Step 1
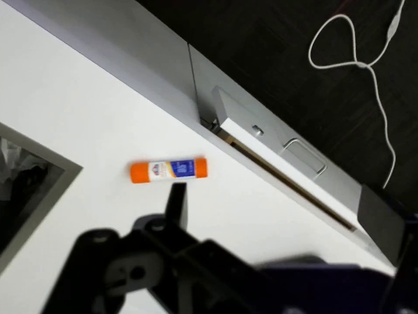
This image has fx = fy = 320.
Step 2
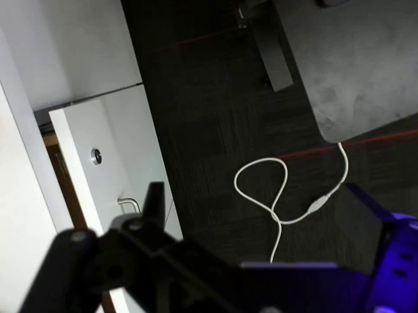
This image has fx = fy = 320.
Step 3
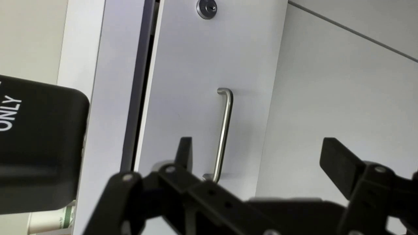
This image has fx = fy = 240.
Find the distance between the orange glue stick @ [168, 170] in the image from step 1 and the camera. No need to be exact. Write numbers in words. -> forty-four centimetres
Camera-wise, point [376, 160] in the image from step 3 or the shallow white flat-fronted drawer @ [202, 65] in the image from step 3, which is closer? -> the shallow white flat-fronted drawer @ [202, 65] in the image from step 3
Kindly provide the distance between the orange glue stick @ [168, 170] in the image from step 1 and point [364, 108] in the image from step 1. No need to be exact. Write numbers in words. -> one hundred thirty-five centimetres
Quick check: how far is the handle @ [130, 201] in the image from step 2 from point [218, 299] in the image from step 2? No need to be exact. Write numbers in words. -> forty-six centimetres
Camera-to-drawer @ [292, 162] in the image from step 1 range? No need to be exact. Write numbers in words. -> fifty-seven centimetres
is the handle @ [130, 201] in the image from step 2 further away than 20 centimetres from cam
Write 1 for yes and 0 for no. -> 1
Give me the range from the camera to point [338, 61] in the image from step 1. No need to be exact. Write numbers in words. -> one hundred thirty-eight centimetres
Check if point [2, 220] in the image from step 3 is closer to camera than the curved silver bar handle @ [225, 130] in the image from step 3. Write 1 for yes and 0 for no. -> 0
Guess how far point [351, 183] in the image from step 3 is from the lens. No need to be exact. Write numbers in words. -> thirteen centimetres
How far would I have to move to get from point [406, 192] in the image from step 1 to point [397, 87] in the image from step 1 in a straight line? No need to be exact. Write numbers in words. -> sixty-seven centimetres
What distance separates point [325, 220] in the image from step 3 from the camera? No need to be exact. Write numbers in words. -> nine centimetres
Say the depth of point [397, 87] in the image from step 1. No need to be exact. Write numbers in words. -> one hundred forty-eight centimetres
